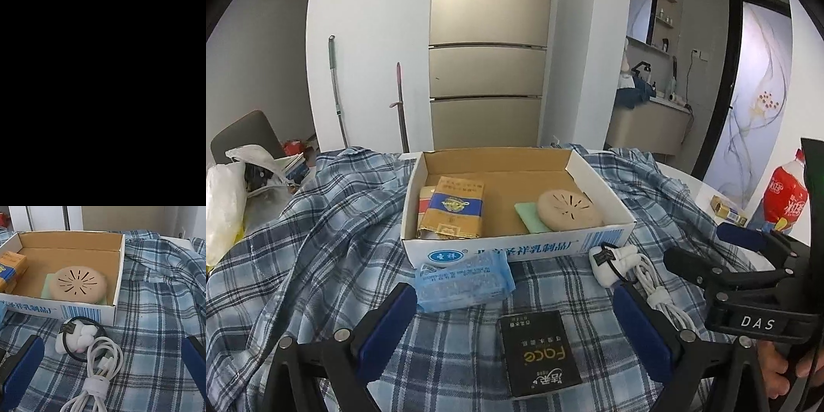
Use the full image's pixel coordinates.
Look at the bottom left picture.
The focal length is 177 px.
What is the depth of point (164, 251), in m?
0.329
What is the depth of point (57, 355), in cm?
18.5
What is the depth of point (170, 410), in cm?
13.5
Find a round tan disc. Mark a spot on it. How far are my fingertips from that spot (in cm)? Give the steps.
Where the fingertips would meet: at (112, 336), depth: about 12.9 cm
Round tan disc: at (77, 284), depth: about 24.1 cm
Forward = object depth - fingertip depth = 24.1 - 12.9 = 11.2 cm
Right of the fingertips: about -4.7 cm
Down from the fingertips: about -4.1 cm
Distance = sqrt(forward^2 + right^2 + down^2) = sqrt(11.2^2 + (-4.7)^2 + (-4.1)^2) = 12.8 cm
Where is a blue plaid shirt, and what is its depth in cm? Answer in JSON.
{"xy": [172, 297], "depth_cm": 25.7}
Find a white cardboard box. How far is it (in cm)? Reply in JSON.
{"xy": [83, 310], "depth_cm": 20.1}
